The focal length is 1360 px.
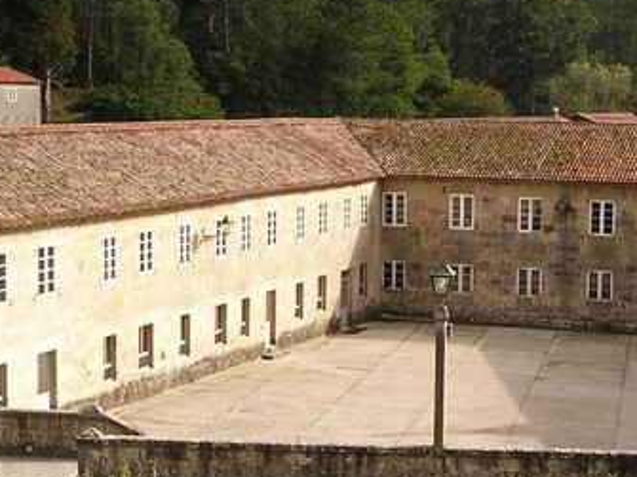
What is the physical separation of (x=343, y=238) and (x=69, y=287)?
597 inches

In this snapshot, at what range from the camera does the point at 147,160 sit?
38.2 meters

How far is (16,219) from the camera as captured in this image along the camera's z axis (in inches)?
1208

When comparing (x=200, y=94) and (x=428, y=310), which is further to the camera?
(x=200, y=94)

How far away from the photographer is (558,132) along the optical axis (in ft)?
160

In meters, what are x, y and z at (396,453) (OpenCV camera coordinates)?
(1.17, 3.22, 20.19)

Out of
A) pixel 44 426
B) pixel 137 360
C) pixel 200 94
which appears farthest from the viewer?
pixel 200 94

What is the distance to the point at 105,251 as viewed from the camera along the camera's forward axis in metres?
34.1

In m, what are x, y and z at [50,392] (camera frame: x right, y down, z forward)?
(-6.33, 3.65, 32.43)

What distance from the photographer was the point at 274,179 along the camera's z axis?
1650 inches

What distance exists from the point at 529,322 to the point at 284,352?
9.90 m

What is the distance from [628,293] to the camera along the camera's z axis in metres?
46.1

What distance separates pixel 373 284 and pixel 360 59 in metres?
28.3

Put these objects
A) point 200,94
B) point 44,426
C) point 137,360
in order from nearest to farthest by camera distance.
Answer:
point 44,426 < point 137,360 < point 200,94

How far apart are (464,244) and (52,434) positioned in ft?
88.7

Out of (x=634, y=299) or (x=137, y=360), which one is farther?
(x=634, y=299)

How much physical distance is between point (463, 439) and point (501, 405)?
14.8 ft

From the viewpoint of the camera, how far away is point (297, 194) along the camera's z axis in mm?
42881

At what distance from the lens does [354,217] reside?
47.1m

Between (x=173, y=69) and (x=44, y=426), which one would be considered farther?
(x=173, y=69)

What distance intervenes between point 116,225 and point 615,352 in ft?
55.5

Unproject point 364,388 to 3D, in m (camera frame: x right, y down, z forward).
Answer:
(1.22, 4.03, 36.28)

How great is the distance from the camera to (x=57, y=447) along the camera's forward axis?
74.3 feet
